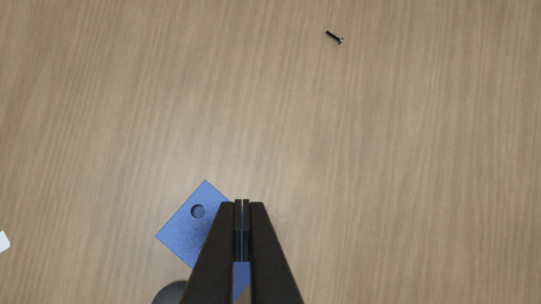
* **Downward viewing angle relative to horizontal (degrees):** 77
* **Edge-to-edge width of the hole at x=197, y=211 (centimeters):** 1
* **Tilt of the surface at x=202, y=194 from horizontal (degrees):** 0
